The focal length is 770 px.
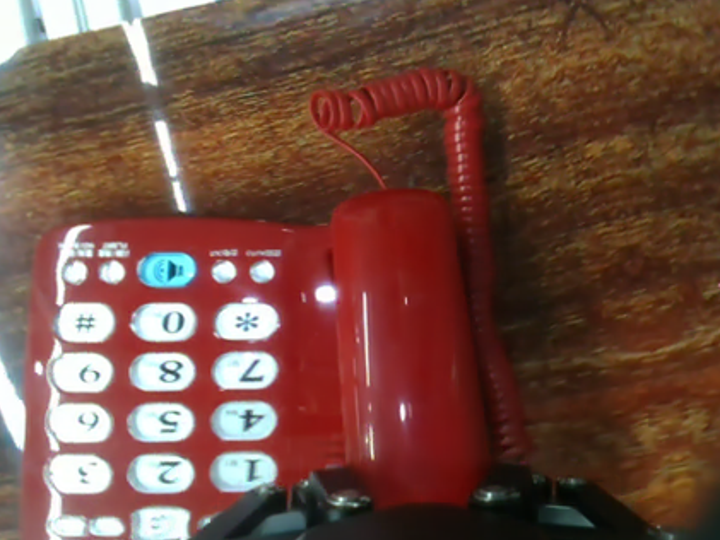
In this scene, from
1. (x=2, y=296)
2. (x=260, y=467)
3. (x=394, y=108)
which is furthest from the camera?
(x=2, y=296)

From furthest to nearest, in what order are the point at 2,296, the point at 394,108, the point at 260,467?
the point at 2,296
the point at 394,108
the point at 260,467

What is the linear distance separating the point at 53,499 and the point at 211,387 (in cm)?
7.0

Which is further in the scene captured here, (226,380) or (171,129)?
(171,129)

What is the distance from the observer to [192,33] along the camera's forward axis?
32.3cm

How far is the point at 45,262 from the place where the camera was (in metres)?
0.312

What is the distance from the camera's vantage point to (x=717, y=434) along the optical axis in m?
0.322

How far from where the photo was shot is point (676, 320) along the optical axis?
12.55 inches

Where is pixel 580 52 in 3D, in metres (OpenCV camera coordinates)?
(0.091, -0.090, 0.312)

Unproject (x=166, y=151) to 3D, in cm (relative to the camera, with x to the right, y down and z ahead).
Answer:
(-7.9, -4.9, 32.9)

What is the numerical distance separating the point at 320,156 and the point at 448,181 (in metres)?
0.054

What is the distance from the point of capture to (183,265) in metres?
0.304

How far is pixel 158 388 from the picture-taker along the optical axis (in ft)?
0.977

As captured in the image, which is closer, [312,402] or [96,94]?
[312,402]

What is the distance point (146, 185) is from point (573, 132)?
7.05 inches

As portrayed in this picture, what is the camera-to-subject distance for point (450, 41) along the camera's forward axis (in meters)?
0.315

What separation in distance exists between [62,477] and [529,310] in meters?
0.192

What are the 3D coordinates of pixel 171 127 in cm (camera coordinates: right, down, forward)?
(-7.7, -5.9, 32.7)

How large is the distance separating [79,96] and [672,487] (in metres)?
0.300

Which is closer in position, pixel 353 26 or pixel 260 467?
pixel 260 467

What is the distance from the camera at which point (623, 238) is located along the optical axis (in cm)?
31.7

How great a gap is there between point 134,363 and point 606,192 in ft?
0.655

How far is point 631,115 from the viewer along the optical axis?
1.024 ft
